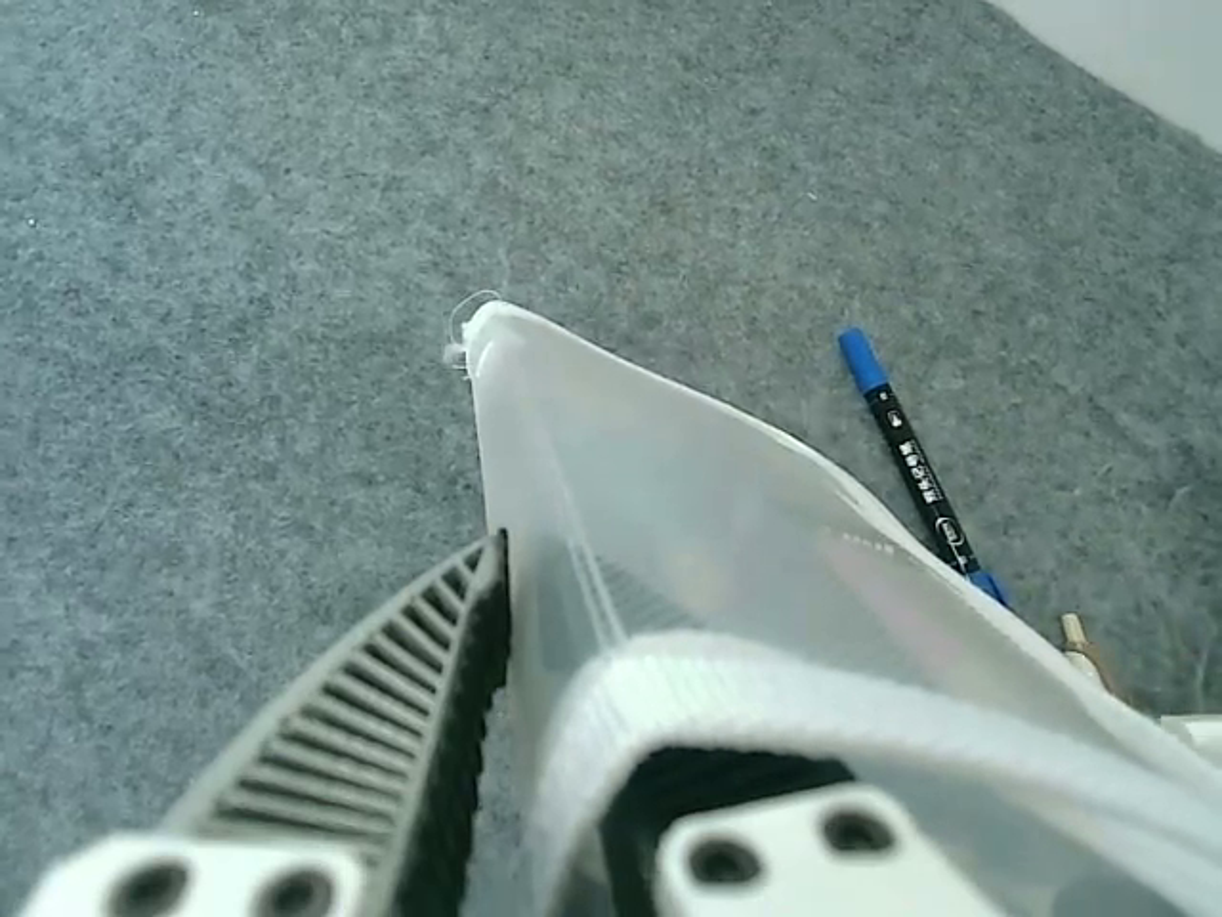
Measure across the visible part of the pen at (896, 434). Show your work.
Physical span ~ 11.0 cm
Endpoints: (842, 332), (978, 587)
Span in pixels = sqrt((978 - 842)**2 + (587 - 332)**2) = 289 px
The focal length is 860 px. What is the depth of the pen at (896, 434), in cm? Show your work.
Distance from the camera = focal length * physical span / span in pixels = 860 * 11.0 / 289 = 32.7 cm
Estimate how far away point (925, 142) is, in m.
0.389
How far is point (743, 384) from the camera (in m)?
0.336
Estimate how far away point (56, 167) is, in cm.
33.2
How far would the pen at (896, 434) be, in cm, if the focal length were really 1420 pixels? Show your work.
Distance from the camera = focal length * physical span / span in pixels = 1420 * 11.0 / 289 = 54.0 cm
